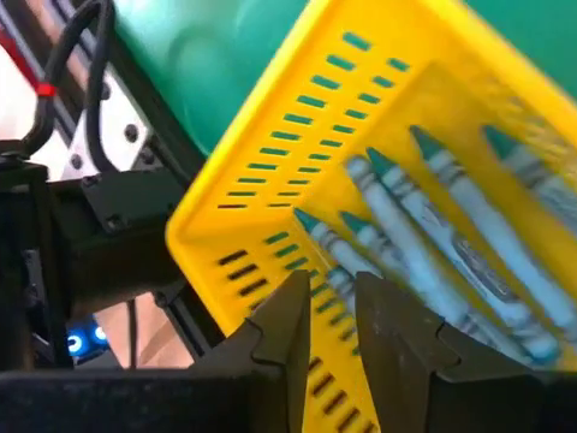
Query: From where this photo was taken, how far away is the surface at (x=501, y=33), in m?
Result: 0.120 meters
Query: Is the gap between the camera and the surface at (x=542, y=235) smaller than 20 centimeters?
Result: Yes
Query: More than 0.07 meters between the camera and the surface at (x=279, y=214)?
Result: Yes
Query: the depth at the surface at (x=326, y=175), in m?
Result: 0.158 meters
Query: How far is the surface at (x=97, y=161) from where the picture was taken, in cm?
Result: 18.3 centimeters
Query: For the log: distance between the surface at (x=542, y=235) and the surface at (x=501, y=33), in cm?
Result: 6.5 centimeters
